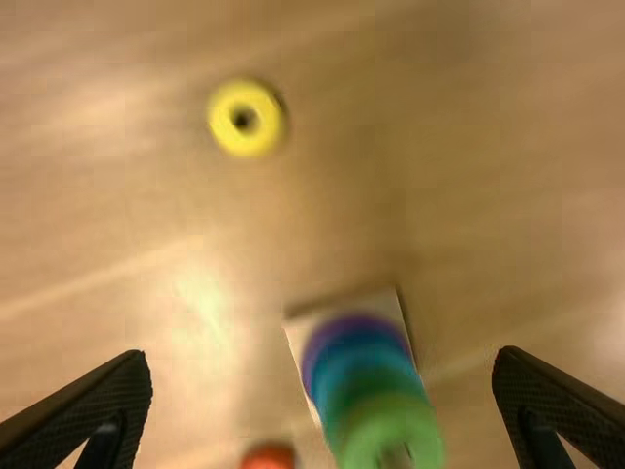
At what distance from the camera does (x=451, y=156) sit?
0.918 ft

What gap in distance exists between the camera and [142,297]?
10.87 inches

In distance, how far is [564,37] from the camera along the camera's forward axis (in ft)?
0.898

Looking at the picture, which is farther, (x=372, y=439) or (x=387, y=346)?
(x=387, y=346)

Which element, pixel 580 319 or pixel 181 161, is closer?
pixel 181 161

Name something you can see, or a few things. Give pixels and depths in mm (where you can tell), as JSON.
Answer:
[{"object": "yellow ring", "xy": [246, 117]}, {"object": "table", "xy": [97, 195], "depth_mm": 263}]

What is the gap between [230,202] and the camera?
0.891 ft

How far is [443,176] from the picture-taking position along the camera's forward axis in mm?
281

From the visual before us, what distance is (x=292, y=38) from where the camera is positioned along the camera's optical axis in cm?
25.8

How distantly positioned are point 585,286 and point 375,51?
24.7cm

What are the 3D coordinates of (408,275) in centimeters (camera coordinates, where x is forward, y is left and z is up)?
(29.0, -7.0, -3.2)

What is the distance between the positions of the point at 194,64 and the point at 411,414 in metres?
0.248

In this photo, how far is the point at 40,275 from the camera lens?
268 millimetres

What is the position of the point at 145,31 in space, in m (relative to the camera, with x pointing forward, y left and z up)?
(0.250, 0.112, 0.133)

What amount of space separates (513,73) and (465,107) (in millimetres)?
43

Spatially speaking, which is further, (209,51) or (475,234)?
(475,234)

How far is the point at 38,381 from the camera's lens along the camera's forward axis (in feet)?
0.915

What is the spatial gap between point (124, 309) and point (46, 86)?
0.160 meters
